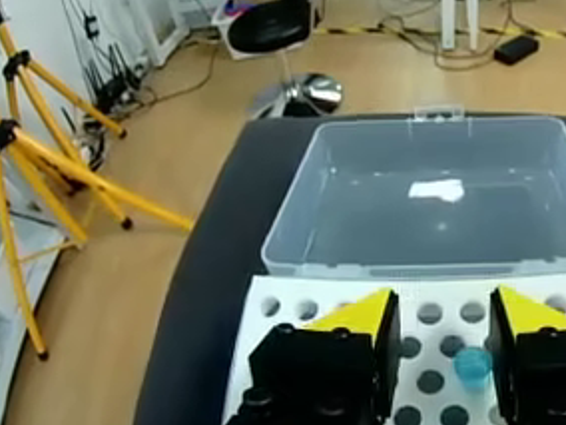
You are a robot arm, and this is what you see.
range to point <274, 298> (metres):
0.145
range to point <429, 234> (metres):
0.205
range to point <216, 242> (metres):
0.257
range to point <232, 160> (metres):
0.301
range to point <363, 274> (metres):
0.139
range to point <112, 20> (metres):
1.994
